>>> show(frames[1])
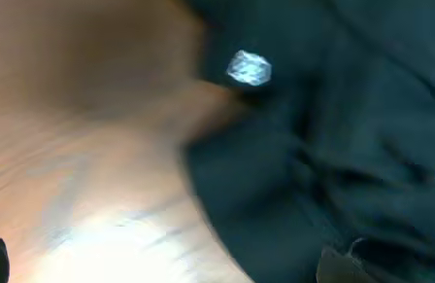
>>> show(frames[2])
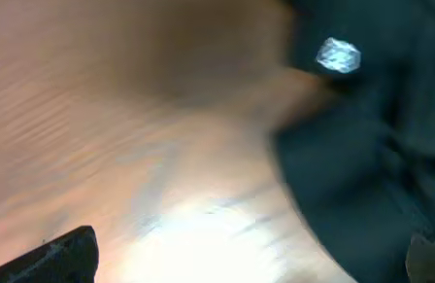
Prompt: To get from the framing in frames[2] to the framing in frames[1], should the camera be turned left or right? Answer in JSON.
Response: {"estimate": "right"}

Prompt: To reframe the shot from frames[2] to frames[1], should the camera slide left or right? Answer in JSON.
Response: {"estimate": "right"}

